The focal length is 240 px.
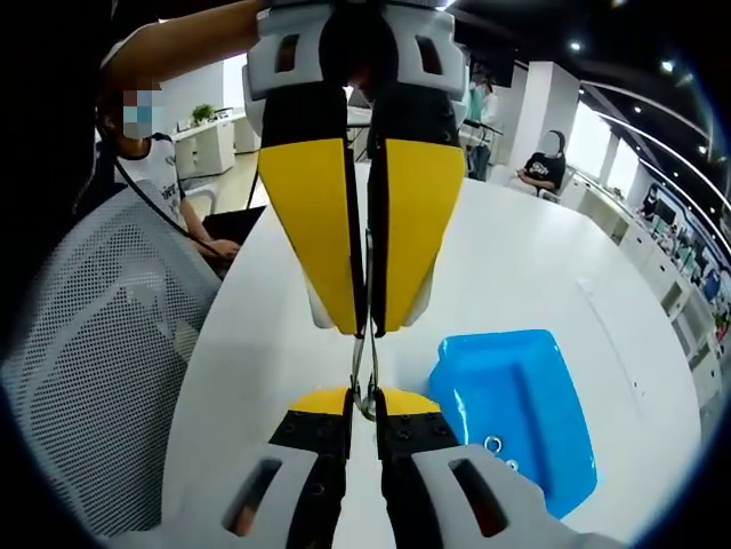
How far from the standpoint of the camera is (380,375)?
0.195 m

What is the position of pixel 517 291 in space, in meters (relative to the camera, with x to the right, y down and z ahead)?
(0.212, 0.016, 0.293)

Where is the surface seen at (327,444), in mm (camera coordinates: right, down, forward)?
(-13, 51, 62)

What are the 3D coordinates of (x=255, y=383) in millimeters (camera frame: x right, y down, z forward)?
(-95, 88, 174)

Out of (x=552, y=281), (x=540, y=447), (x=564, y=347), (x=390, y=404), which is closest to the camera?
(x=390, y=404)

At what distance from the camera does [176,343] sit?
0.616 ft

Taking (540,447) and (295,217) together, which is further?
(540,447)

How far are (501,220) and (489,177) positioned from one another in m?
1.745

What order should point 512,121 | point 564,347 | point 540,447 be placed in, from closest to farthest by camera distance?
point 540,447
point 564,347
point 512,121

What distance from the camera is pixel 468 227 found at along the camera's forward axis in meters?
0.411

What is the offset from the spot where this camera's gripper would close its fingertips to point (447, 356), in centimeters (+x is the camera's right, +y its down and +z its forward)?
(5.1, -0.9, 3.0)

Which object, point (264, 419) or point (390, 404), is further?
point (264, 419)

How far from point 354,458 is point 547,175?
2.375 m

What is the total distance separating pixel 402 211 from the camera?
0.175 feet

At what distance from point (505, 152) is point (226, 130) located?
4.414m

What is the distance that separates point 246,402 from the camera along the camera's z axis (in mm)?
161

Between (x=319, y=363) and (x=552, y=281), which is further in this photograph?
(x=552, y=281)

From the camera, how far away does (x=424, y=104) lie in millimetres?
52

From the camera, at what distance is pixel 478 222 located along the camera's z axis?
1.409 ft

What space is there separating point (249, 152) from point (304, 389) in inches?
168.07

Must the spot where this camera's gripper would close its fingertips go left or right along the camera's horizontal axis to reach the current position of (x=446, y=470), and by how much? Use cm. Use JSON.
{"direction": "right", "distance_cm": 1.7}

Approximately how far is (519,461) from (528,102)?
461.1 cm

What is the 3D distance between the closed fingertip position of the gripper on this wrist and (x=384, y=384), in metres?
0.070

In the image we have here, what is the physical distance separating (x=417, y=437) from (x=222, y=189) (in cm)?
285.1

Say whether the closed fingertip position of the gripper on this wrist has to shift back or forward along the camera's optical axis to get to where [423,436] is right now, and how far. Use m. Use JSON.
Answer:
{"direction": "back", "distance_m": 0.060}

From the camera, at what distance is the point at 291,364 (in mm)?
194

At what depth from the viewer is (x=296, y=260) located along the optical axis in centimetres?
29.6
